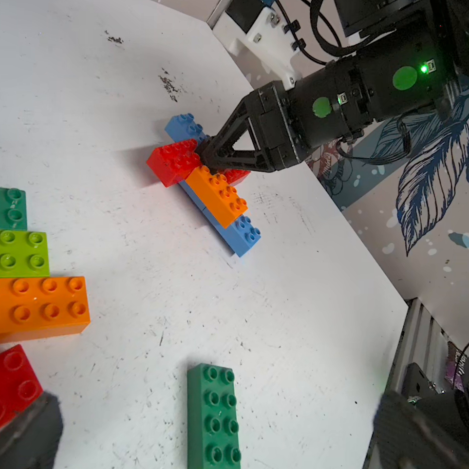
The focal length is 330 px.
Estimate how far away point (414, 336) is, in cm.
56.1
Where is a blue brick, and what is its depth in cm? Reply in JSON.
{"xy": [181, 128], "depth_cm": 36.8}
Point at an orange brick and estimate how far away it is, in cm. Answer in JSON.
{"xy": [22, 309], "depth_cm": 19.3}
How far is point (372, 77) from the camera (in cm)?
24.4
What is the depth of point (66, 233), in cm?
25.9
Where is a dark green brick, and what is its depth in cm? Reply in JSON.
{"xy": [214, 455], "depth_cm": 22.1}
